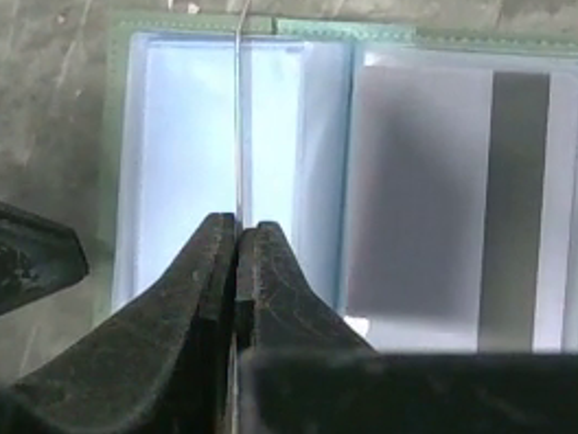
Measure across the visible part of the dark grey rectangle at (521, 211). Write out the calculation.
Physical size ≈ 1.2 cm
Opposite edges: (487, 210), (541, 213)
Size in pixels = √((541 - 487)² + (213 - 210)²) = 54 px
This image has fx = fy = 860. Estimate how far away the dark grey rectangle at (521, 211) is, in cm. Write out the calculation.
Depth = focal length × physical size / size in pixels = 860 × 1.2 / 54 = 19.1 cm
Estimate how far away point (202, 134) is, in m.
0.237
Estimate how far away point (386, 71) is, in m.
0.213
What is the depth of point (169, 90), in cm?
24.3
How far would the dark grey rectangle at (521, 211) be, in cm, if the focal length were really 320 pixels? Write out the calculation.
Depth = focal length × physical size / size in pixels = 320 × 1.2 / 54 = 7.1 cm
